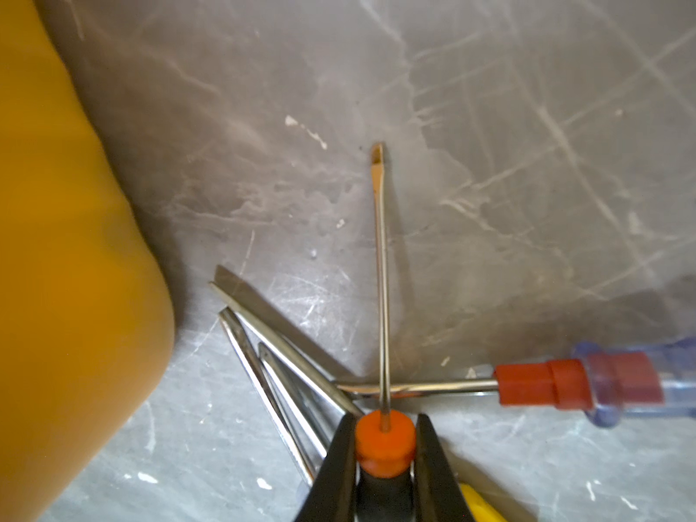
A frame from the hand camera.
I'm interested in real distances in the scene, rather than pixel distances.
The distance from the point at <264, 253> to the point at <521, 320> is 0.079m.
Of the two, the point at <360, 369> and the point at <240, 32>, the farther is the point at <360, 369>.
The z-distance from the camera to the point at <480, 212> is 0.076m.
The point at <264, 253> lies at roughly 0.091m from the camera.
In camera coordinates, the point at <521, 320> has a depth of 0.083m.
